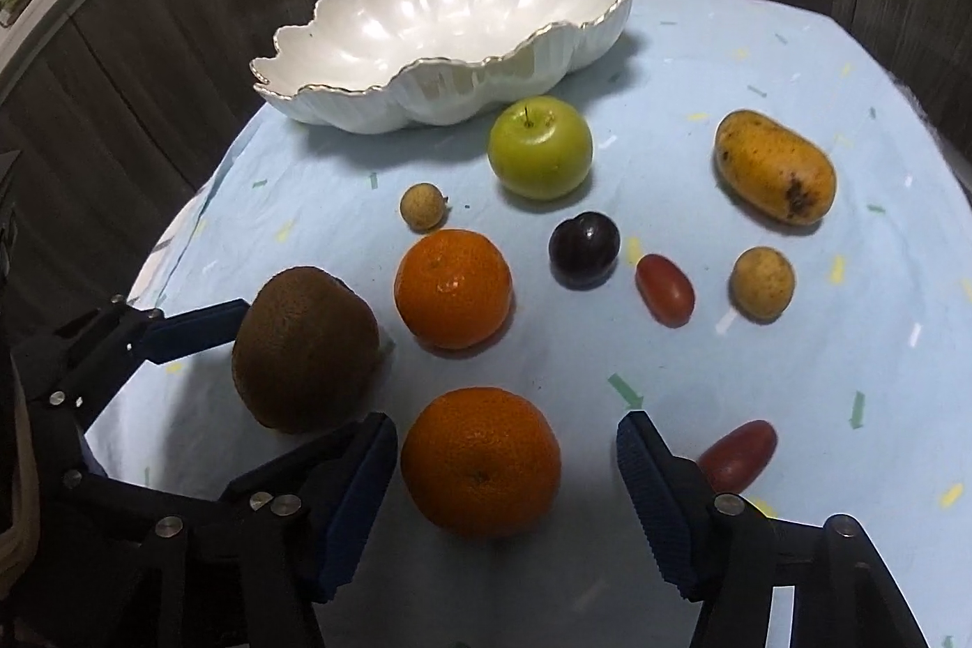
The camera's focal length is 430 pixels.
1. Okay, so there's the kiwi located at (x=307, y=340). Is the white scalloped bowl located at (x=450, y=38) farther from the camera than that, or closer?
farther
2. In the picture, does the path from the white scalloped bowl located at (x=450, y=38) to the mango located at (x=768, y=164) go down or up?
down
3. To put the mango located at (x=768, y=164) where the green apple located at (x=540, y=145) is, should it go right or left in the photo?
left
